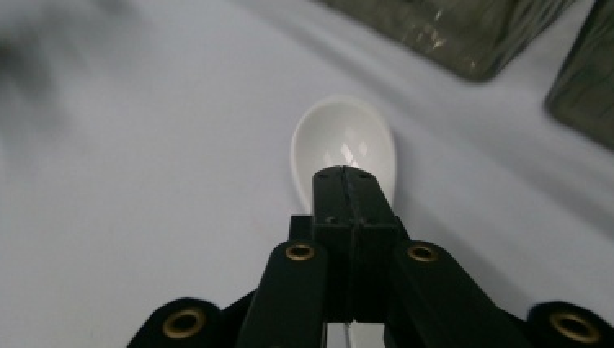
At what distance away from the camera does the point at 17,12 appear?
1.054ft

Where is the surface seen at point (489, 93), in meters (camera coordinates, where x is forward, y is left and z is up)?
(0.160, -0.082, 0.036)

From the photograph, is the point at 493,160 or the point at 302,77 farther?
the point at 302,77

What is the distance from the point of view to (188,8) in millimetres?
254

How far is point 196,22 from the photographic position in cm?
24.4

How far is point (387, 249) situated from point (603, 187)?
0.353ft

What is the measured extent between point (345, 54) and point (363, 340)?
0.470ft

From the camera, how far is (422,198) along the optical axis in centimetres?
14.3

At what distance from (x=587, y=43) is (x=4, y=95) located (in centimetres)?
34.6

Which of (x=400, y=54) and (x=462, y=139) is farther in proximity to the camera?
(x=400, y=54)

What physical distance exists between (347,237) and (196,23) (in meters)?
0.222

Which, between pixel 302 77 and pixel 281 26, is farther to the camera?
pixel 281 26

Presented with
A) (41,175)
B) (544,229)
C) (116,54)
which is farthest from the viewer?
(116,54)

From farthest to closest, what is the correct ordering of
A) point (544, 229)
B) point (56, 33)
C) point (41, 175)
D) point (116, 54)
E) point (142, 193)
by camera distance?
point (56, 33)
point (116, 54)
point (41, 175)
point (142, 193)
point (544, 229)

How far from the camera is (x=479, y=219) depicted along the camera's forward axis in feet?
0.439

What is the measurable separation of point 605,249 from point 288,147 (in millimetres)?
127

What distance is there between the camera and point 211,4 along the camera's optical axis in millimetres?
250

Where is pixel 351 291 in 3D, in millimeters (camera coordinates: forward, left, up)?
(74, -9, -24)

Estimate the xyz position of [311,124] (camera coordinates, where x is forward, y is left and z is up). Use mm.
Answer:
(151, -2, 21)

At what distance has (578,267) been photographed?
119 mm

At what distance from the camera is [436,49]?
0.165 metres

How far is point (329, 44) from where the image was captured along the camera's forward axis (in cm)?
20.0

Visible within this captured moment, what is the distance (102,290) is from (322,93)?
0.139 m
